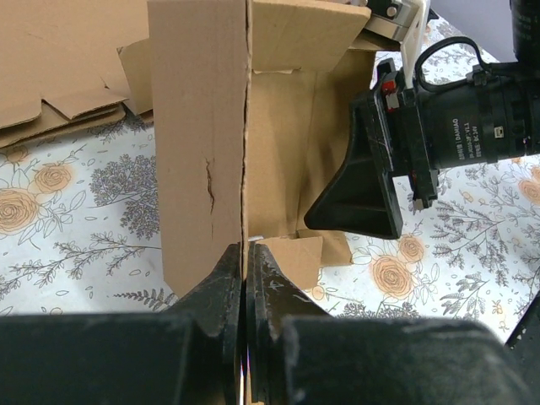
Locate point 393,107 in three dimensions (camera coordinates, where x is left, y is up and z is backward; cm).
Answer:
(-7.6, 5.9, -22.8)

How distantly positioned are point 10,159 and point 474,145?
351mm

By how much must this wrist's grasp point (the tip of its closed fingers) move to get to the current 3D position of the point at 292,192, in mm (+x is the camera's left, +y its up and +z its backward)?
(-26, 28, -156)

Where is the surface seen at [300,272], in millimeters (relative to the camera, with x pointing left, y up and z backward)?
(-24, -54, -285)

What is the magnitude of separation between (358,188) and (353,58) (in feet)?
0.316

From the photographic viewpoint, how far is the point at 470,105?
0.225m

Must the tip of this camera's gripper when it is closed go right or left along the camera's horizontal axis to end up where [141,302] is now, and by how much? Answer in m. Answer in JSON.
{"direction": "left", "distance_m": 0.087}

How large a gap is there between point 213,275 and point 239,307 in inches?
0.80

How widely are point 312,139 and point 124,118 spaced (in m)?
0.188

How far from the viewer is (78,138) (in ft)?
1.057

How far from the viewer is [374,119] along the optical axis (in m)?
0.219

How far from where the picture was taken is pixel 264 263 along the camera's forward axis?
11.2cm

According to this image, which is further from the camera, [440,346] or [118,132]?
[118,132]

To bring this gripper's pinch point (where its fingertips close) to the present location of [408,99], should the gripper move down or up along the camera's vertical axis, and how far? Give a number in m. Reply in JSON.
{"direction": "up", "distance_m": 0.082}

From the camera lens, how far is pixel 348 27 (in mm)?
221

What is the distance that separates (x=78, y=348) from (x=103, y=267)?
0.265 metres

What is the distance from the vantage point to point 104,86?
352 millimetres

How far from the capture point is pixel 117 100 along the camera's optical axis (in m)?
0.312

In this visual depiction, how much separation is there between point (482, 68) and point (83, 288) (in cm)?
30.6

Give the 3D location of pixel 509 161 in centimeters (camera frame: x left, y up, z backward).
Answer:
(-31.1, 5.3, -48.2)

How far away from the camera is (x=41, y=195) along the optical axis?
285 mm

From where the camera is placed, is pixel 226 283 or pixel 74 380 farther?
pixel 226 283

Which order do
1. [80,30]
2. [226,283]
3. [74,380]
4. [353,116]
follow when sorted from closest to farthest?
[74,380] → [226,283] → [353,116] → [80,30]

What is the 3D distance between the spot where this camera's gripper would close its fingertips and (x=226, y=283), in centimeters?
5.3

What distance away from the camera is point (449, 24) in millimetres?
652

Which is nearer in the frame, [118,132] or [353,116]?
[353,116]

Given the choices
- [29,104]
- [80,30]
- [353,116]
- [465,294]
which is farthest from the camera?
[80,30]
